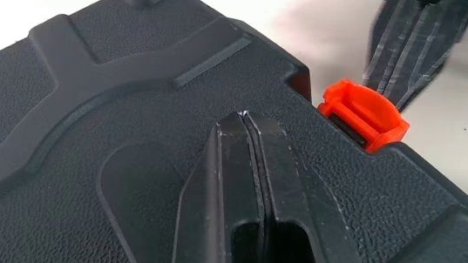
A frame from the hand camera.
camera range to the small orange latch	105 mm
the small orange latch end-to-end length	25 mm
